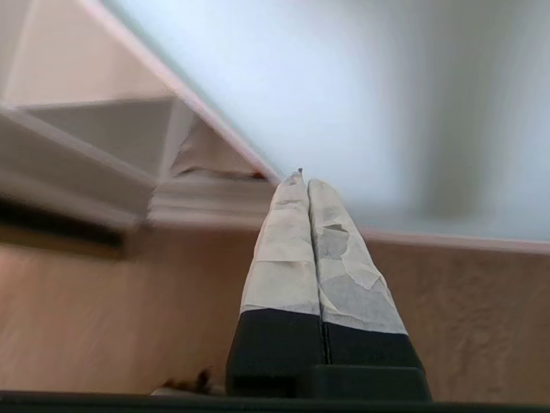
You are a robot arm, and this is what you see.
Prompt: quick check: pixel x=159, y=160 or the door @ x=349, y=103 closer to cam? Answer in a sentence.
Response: It's the door @ x=349, y=103.

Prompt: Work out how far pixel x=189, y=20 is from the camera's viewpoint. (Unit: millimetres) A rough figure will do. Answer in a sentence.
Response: That's 275 mm.

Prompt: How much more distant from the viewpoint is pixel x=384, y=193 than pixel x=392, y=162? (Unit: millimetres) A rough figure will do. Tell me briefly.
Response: Roughly 121 mm.

